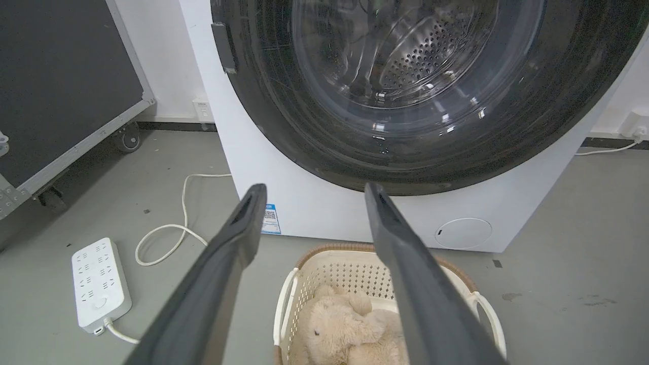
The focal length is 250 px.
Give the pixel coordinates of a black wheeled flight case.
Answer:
[61, 76]

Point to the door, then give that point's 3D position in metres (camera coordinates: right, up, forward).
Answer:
[456,146], at (0.198, 0.045, 0.361)

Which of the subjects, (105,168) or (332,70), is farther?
(105,168)

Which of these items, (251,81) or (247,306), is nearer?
(251,81)

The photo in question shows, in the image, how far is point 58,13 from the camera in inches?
25.64

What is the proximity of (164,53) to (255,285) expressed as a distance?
91.8 cm

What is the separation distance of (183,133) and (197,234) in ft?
2.103

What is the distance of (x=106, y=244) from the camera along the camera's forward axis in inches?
24.73

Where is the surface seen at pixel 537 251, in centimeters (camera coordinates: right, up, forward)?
(53.3, -18.3, 58.9)

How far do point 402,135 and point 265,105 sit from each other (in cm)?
22.1

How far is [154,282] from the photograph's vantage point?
57.0cm

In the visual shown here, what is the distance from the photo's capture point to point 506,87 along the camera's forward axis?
329 mm

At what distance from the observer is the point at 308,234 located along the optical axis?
60.0cm

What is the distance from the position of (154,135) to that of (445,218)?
4.045 ft

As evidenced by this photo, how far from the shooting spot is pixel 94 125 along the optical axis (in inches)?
31.74

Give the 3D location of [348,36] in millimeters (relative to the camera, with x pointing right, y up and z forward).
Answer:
(38, 206, 356)

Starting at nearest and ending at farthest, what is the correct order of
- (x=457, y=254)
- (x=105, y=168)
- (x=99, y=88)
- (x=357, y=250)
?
1. (x=357, y=250)
2. (x=457, y=254)
3. (x=99, y=88)
4. (x=105, y=168)

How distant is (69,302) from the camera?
0.538 metres

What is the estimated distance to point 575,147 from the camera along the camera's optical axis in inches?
14.47
